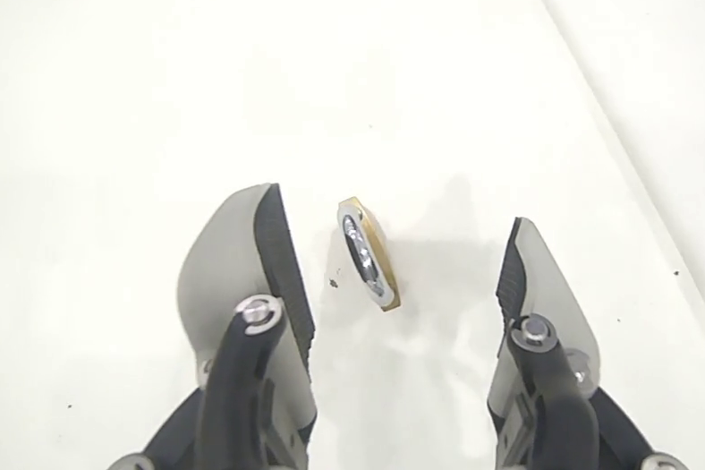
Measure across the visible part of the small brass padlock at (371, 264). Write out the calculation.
True size ≈ 4.9 cm
Endpoints: (350, 197), (387, 311)
Apparent size = √((387 - 350)² + (311 - 197)²) = 120 px
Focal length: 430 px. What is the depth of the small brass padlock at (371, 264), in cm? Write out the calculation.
Distance = focal length · true size / apparent size = 430 · 4.9 / 120 = 17.6 cm
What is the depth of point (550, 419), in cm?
7.4
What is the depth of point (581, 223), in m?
0.20
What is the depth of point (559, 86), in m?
0.20
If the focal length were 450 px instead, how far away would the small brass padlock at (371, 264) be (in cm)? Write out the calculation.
Distance = focal length · true size / apparent size = 450 · 4.9 / 120 = 18.4 cm
